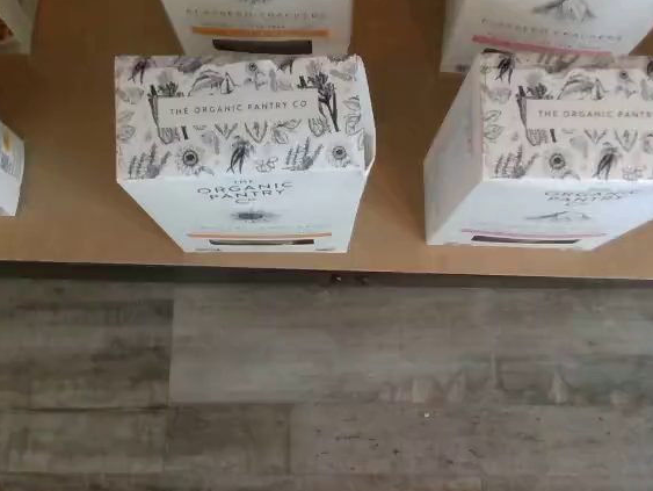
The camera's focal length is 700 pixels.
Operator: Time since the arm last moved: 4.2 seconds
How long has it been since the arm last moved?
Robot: 4.2 seconds
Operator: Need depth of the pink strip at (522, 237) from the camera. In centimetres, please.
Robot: 46.4 cm
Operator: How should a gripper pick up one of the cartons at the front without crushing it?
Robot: Gently, by its opposite sides
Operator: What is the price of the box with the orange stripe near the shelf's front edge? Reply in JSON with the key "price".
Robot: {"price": "can't tell from the photo"}
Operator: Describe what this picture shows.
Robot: White boxes with black botanical drawings on top stand on a brown shelf, seen from above, with a greyish wood-look floor below.
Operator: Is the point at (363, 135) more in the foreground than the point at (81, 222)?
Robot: yes
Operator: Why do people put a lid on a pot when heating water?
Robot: A lid traps heat, so the water boils sooner.
